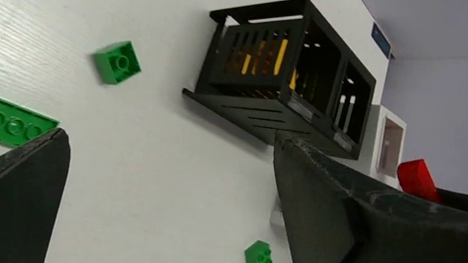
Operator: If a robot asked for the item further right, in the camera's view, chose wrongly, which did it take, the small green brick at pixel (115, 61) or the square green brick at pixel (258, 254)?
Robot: the small green brick
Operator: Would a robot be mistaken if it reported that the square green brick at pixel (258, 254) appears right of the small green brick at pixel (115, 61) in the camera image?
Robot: no
